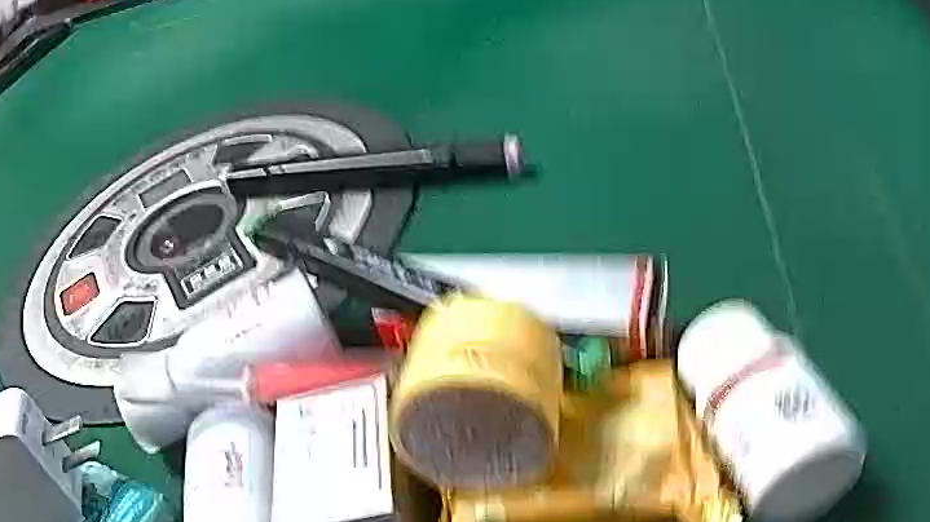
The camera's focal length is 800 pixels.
**Question:** How wide does the white bottle at (784, 434) measure? Tell me briefly.
**Answer:** About 0.033 m.

**Question:** Planning a pinch grasp on the yellow roll at (475, 399): how wide is it? Tell me briefly.
**Answer:** The yellow roll at (475, 399): about 0.036 m.

**Question:** Tell me the distance between the gold packet at (634, 476) and the yellow roll at (475, 399). Answer in a sentence.
**Answer:** They're about 0.047 m apart.

